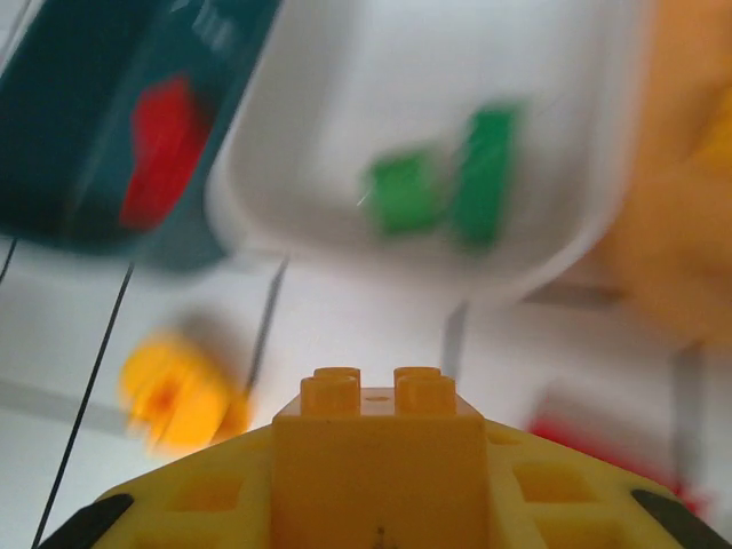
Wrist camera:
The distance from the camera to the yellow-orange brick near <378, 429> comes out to 0.064 m.
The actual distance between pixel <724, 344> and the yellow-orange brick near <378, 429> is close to 0.195 m.
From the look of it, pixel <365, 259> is 0.239 m from the camera.
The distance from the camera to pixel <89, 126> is 0.300 m.
